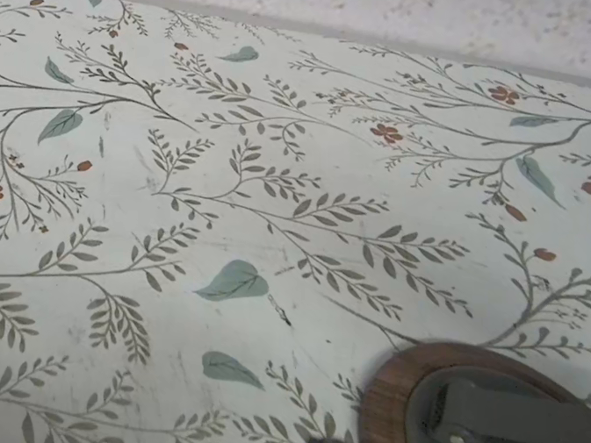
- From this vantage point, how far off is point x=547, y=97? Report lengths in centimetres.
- 44.3 centimetres
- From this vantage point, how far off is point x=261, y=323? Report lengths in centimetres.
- 26.5 centimetres
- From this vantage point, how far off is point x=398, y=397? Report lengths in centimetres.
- 25.5 centimetres
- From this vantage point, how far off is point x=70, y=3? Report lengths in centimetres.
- 37.4 centimetres
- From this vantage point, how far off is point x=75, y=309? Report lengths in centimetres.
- 23.6 centimetres
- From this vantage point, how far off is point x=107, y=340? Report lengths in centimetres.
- 23.3 centimetres
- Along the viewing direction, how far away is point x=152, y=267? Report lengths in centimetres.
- 26.3 centimetres
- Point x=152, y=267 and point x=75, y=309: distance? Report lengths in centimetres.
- 4.0 centimetres
